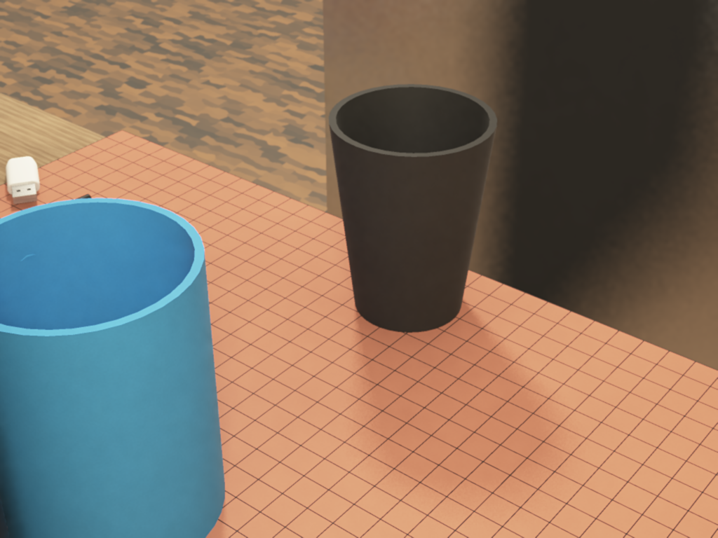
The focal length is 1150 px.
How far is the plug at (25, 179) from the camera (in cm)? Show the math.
True size ≈ 1.6 cm
Opposite edges: (7, 182), (38, 177)
Size in the image = √((38 − 7)² + (182 − 177)²) = 31 px
Distance = focal length × true size ÷ size in the image = 1150 × 1.6 ÷ 31 = 59.4 cm
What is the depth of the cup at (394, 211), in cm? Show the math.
True size ≈ 10.5 cm
Opposite edges: (373, 324), (419, 85)
Size in the image = √((419 − 373)² + (324 − 85)²) = 243 px
Distance = focal length × true size ÷ size in the image = 1150 × 10.5 ÷ 243 = 49.7 cm
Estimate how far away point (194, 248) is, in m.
0.36
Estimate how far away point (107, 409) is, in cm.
34.3
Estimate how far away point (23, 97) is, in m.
2.52
